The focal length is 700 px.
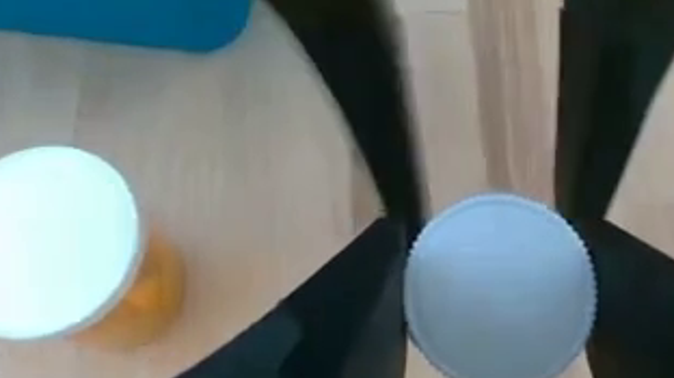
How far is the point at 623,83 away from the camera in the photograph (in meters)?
0.117

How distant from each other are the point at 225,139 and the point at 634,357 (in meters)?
0.186

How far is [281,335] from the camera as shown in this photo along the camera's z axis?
0.071 m

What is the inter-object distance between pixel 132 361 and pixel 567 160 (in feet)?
0.494

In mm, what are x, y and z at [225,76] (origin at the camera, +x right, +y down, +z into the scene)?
(-39, -41, 255)

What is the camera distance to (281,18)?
0.116m

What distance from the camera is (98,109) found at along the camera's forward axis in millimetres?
252

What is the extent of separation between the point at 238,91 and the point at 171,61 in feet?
0.089

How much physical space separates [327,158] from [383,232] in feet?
0.474

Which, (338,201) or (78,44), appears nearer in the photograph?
(338,201)

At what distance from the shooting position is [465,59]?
255mm

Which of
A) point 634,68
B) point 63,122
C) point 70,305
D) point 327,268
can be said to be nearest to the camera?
point 327,268

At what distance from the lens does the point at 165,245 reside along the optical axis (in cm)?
21.9

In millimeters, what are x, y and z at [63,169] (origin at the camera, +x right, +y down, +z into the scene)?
(-64, -5, 175)

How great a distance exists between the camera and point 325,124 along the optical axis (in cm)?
24.9

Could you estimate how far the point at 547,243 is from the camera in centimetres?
9.1

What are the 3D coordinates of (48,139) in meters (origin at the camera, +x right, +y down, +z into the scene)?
(-0.096, -0.017, 0.249)

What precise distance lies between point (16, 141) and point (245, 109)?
76 mm

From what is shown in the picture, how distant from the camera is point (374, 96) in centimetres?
12.4

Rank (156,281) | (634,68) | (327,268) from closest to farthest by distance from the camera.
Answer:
1. (327,268)
2. (634,68)
3. (156,281)

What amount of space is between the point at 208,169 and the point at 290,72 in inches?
1.79

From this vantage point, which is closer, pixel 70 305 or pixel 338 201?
pixel 70 305
